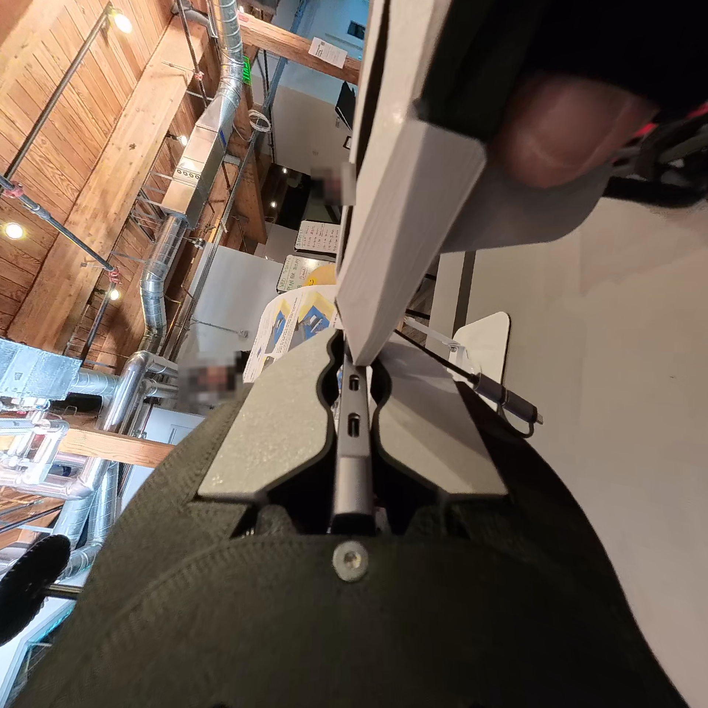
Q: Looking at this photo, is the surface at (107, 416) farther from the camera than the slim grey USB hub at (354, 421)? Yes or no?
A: Yes.
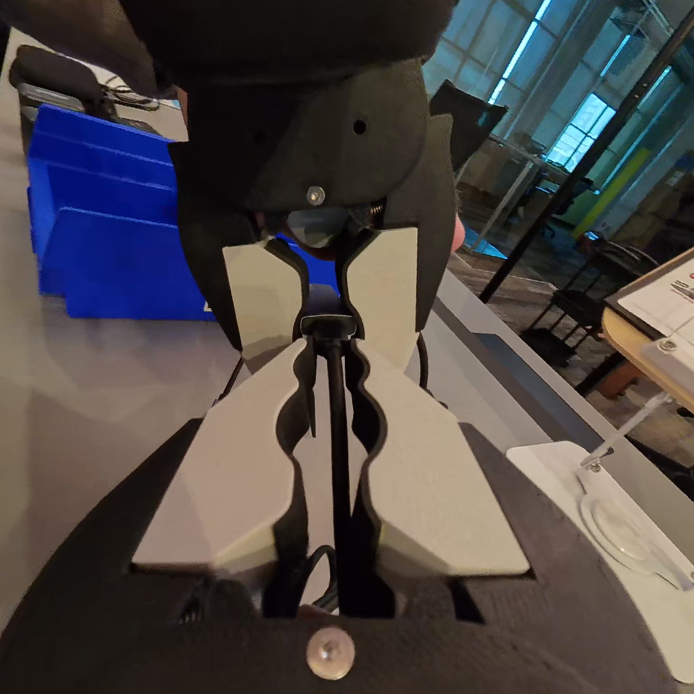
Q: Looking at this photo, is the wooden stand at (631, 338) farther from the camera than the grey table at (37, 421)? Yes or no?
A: Yes.
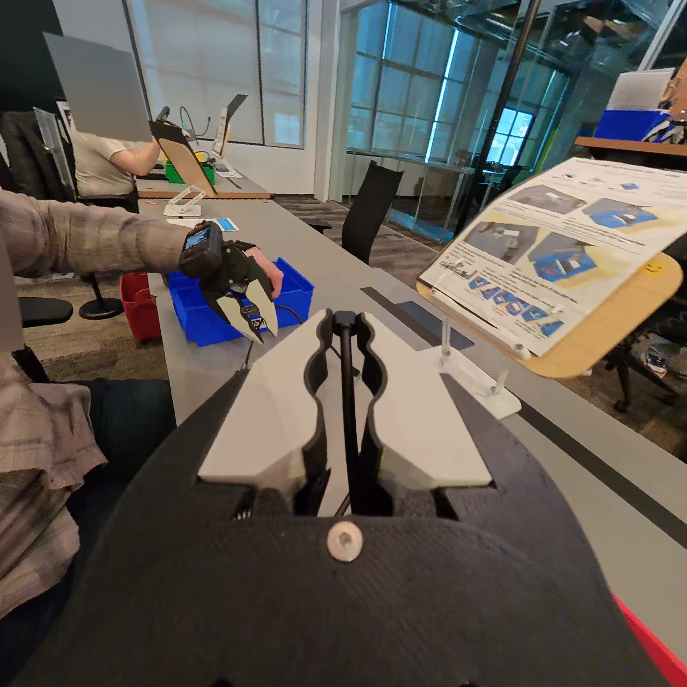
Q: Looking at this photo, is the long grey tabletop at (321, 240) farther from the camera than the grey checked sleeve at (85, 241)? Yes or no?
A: Yes.
